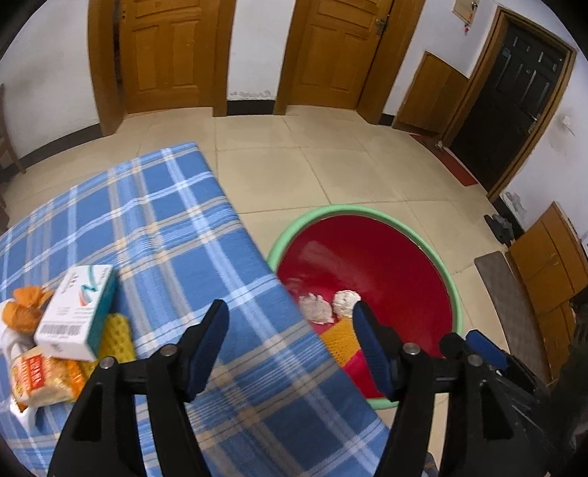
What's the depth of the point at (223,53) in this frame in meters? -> Approximately 1.08 metres.
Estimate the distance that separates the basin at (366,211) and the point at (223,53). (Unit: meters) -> About 1.50 metres, straight-line.
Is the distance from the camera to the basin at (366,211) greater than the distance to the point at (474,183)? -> no
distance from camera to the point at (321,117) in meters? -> About 1.71 metres.
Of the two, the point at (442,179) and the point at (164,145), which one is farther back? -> The point at (442,179) sits farther back.
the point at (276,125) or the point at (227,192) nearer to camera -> That's the point at (227,192).
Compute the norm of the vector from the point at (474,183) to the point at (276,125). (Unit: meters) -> Close to 1.97 metres.
